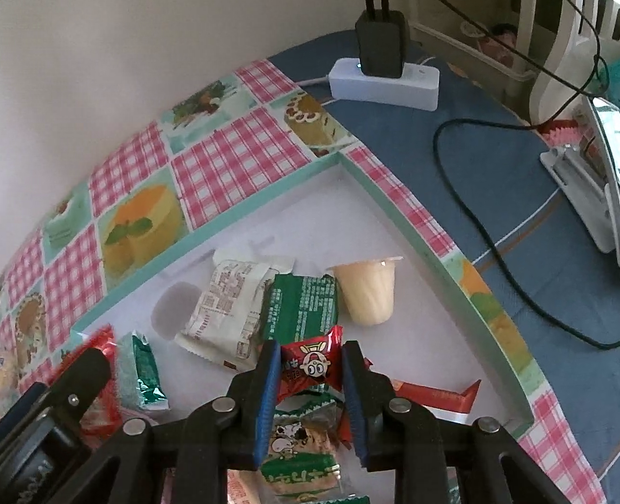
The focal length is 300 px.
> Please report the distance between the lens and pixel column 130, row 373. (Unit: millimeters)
172 mm.
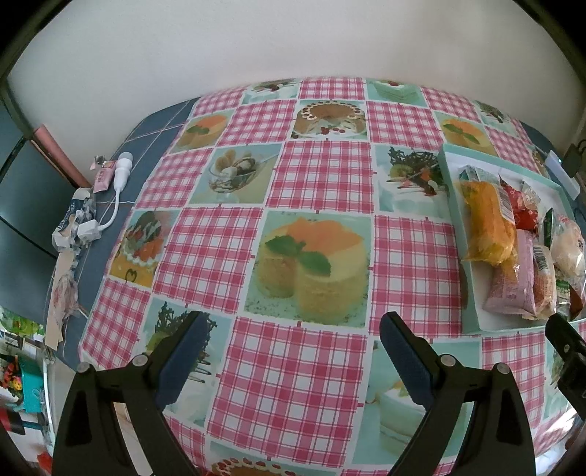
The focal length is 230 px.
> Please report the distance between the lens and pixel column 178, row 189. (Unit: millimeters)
299 mm.
